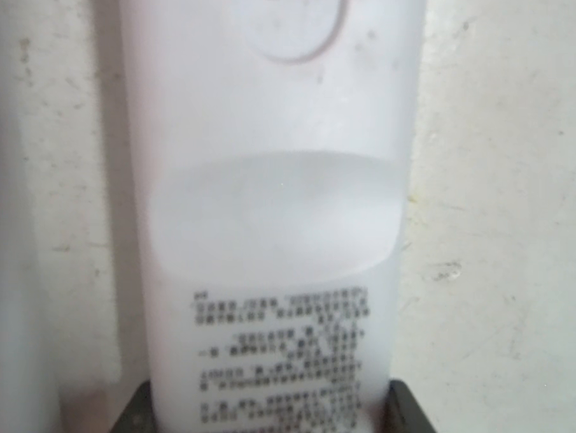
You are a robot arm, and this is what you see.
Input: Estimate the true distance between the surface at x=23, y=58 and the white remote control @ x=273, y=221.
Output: Best guess: 50 millimetres.
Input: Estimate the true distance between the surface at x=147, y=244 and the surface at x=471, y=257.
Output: Best guess: 76 millimetres.
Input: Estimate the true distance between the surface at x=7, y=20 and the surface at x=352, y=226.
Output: Best guess: 66 millimetres.
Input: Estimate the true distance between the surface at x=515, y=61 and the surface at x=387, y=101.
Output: Best guess: 40 millimetres.
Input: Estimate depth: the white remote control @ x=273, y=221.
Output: I'd estimate 71 millimetres.
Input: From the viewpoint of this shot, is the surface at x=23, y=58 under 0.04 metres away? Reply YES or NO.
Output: NO.
